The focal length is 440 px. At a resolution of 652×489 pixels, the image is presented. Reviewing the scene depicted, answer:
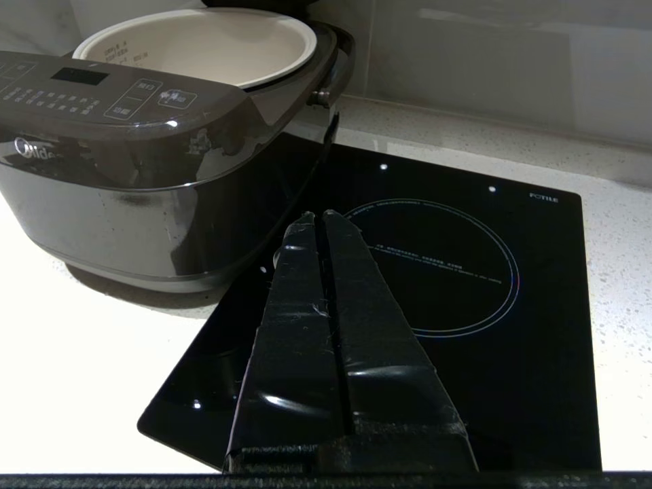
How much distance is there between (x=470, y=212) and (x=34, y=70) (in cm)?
44.2

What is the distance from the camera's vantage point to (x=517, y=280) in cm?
44.3

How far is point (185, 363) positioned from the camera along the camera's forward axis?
35.5 centimetres

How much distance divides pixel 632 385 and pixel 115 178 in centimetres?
42.9

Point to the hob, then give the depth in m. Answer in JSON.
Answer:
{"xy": [442, 272], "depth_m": 0.445}

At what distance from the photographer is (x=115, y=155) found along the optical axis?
0.899 feet

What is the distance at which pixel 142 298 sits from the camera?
403 mm

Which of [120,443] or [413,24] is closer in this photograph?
[120,443]

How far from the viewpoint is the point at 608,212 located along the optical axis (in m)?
0.531

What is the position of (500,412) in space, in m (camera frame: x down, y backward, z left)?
(0.129, -0.345, -0.133)

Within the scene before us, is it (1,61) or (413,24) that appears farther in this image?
(413,24)

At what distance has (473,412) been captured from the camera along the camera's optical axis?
0.343 m

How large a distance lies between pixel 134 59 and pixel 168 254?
27.9 centimetres

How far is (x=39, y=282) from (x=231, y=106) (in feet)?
0.928

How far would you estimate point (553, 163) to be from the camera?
0.584 m

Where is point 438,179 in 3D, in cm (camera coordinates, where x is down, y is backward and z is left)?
(-7.9, -55.5, -13.7)

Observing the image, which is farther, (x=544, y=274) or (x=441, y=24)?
(x=441, y=24)

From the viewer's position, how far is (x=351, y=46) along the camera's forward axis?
1.611 ft
